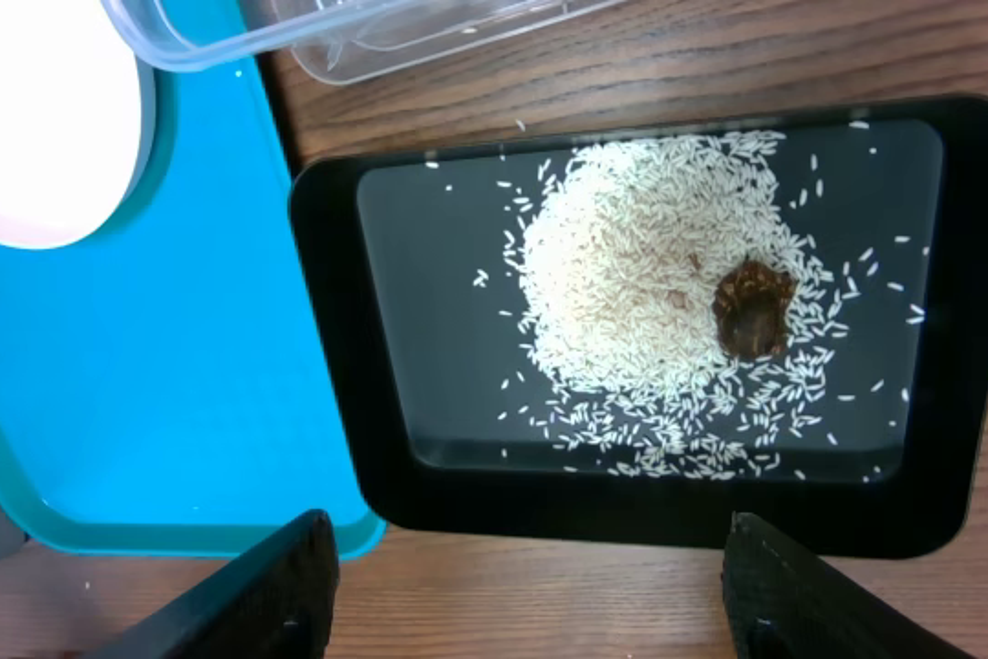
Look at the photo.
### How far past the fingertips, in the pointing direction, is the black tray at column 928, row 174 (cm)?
Around 16.0 centimeters forward.

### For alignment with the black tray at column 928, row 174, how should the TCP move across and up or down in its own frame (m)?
It's 0.153 meters to the right and 0.030 meters up in the gripper's frame.

